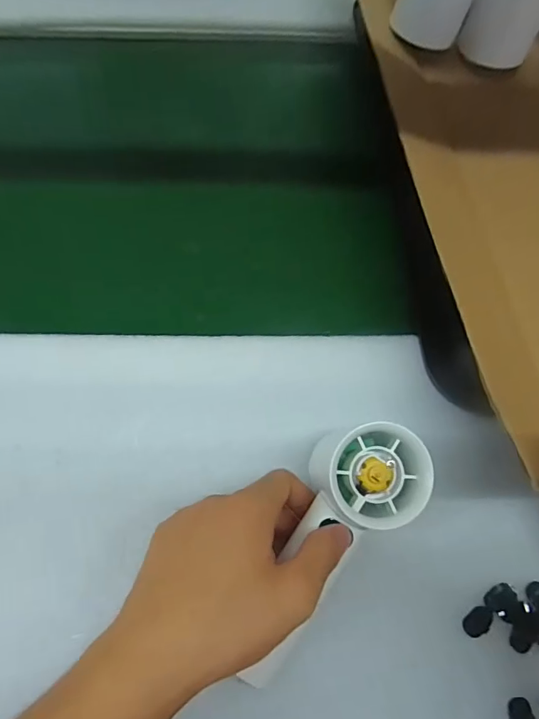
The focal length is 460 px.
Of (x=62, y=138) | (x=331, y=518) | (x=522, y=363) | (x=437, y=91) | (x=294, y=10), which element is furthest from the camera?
(x=62, y=138)

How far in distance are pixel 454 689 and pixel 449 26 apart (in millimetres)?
484

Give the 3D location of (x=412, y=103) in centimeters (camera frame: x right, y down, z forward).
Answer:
(11.1, -19.7, 40.0)

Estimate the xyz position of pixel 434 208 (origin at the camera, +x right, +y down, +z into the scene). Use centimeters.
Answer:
(12.1, -10.8, 36.6)

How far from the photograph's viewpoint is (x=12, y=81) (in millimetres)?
568

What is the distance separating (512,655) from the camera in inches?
10.24

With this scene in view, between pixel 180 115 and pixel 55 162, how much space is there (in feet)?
0.548

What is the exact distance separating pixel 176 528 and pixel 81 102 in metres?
0.558

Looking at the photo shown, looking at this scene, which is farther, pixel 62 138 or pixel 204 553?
pixel 62 138

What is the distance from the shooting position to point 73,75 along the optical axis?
1.878ft

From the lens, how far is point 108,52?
1.857 feet

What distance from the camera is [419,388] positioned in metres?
0.329

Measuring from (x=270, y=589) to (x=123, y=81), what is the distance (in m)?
0.595

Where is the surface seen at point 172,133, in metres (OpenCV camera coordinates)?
(-0.119, -0.269, 0.595)

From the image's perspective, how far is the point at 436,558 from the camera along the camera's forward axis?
0.922 ft

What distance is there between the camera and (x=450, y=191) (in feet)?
1.233

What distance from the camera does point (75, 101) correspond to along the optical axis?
0.582 m

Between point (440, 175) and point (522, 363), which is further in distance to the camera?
point (440, 175)

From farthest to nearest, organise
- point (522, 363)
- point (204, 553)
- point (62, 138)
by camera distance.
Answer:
point (62, 138)
point (522, 363)
point (204, 553)

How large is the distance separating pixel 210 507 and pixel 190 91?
518 millimetres

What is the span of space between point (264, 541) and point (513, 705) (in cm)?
18.3

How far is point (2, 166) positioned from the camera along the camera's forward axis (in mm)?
586

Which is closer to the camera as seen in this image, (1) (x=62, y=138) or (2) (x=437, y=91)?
(2) (x=437, y=91)
